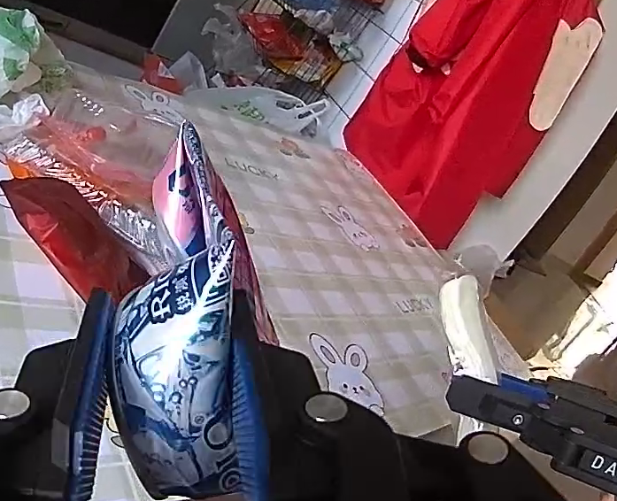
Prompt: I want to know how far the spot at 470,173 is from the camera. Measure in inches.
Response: 44.2

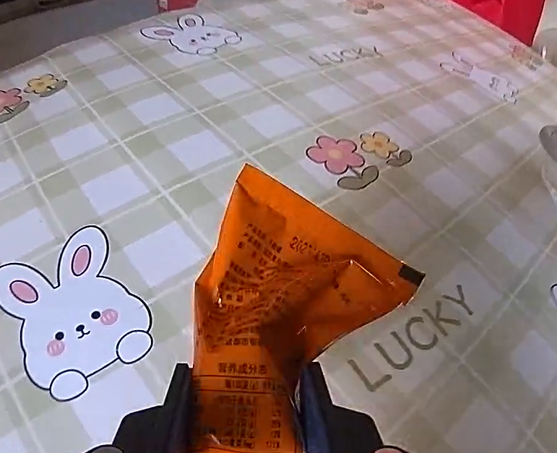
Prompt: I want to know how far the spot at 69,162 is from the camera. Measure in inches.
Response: 10.9

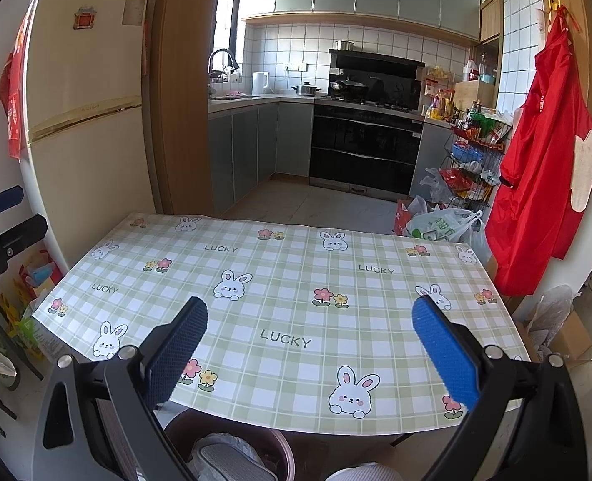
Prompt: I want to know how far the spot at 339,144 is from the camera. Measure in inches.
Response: 80.7

